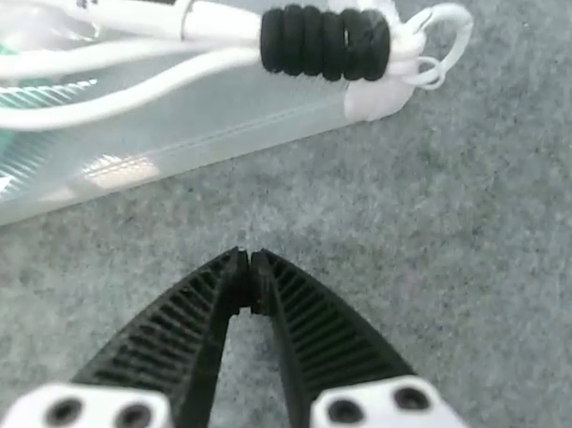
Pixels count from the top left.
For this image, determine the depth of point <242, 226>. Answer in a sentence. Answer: Point <242, 226> sits about 5.6 in away.
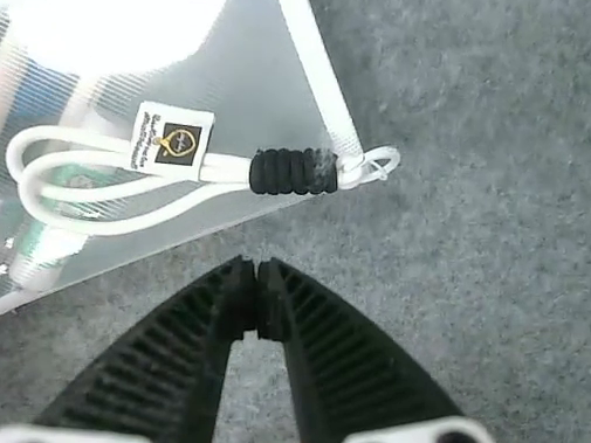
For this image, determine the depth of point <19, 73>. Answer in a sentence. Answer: Point <19, 73> sits about 8.2 in away.
